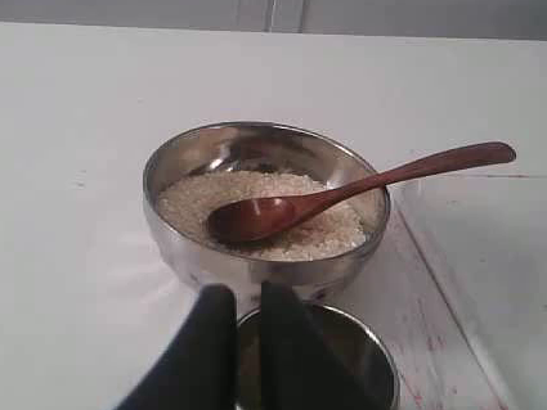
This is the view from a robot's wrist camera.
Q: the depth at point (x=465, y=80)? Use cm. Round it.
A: 72
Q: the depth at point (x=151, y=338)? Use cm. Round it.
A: 37
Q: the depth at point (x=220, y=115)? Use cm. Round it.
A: 60
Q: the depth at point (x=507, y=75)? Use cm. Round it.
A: 74
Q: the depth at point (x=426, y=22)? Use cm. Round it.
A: 105
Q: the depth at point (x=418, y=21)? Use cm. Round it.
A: 104
